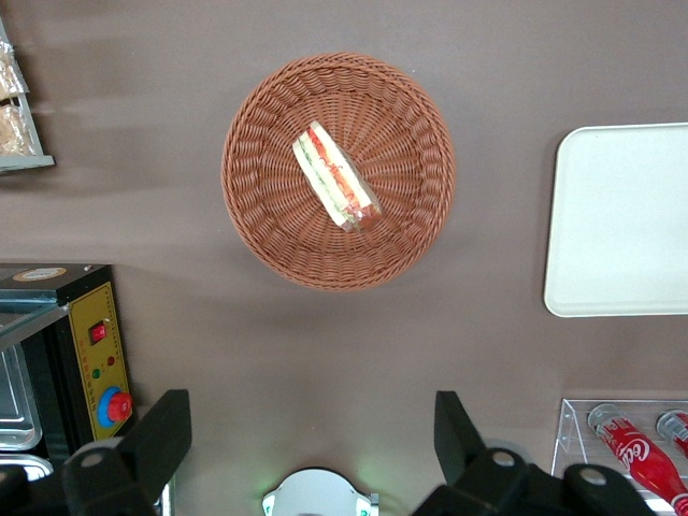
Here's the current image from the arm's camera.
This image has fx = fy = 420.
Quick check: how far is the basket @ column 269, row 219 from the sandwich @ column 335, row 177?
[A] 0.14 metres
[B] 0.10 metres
A
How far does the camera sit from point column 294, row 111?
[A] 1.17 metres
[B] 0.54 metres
B
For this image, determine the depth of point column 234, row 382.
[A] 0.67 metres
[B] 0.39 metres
A
